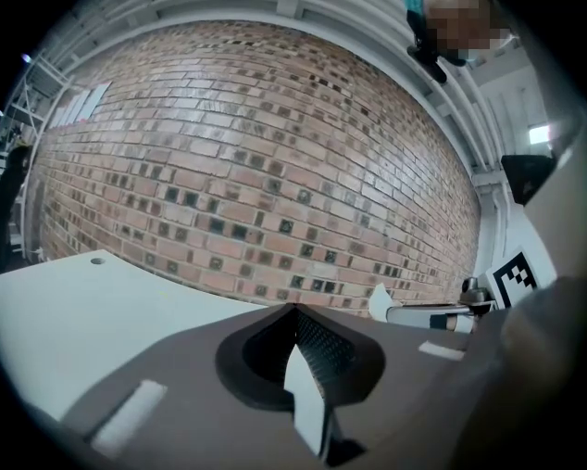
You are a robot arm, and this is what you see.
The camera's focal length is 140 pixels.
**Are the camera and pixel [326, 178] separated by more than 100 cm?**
No.

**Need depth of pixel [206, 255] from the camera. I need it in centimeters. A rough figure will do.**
The depth is 41 cm.

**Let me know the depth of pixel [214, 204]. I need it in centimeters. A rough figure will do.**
Around 40 cm.

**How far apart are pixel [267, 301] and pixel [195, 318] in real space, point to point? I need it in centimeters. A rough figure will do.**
That's roughly 24 cm.

